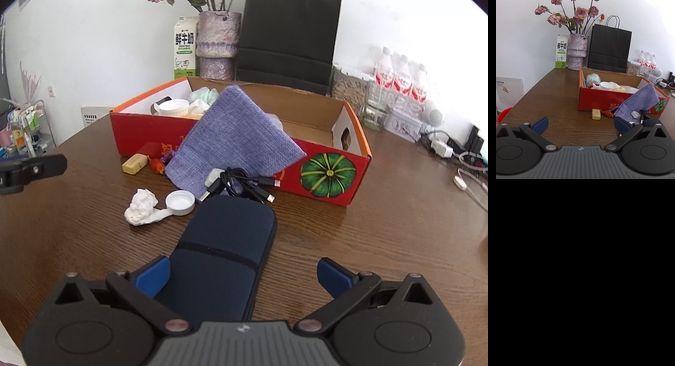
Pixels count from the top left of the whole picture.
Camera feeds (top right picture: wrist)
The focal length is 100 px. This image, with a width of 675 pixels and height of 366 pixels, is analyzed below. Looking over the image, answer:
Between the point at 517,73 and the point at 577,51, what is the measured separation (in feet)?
2.00

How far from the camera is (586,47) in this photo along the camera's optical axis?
0.62m

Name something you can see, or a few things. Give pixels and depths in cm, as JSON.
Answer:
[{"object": "red cardboard box", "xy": [596, 99], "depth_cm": 26.6}, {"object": "milk carton", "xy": [561, 51], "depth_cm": 62.9}, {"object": "yellow eraser", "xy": [596, 114], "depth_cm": 25.9}, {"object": "black paper bag", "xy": [610, 49], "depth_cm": 61.0}, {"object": "purple cloth", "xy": [641, 101], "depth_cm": 27.0}, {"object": "red wrapper", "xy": [608, 113], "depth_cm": 27.1}]

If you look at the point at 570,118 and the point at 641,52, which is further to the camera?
the point at 641,52

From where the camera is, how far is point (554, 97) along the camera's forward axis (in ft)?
1.10

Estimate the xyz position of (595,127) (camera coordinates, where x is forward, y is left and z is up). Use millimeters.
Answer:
(233, -24, -90)

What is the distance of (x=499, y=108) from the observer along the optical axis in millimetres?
971

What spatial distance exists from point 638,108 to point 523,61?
0.89 metres

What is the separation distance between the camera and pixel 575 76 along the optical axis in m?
0.56

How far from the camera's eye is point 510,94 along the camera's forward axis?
87.3cm

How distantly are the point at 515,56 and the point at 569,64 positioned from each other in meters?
0.53

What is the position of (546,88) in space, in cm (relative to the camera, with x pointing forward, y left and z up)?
(38.6, 15.6, 0.6)

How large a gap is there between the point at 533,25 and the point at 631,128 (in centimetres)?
88.8

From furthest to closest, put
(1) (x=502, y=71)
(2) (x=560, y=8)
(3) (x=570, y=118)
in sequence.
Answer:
(1) (x=502, y=71) → (2) (x=560, y=8) → (3) (x=570, y=118)

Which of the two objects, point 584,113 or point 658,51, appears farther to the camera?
point 658,51

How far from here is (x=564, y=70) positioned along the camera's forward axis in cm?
63.3

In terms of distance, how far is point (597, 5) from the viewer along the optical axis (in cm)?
56.5

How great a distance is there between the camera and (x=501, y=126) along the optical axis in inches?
2.63
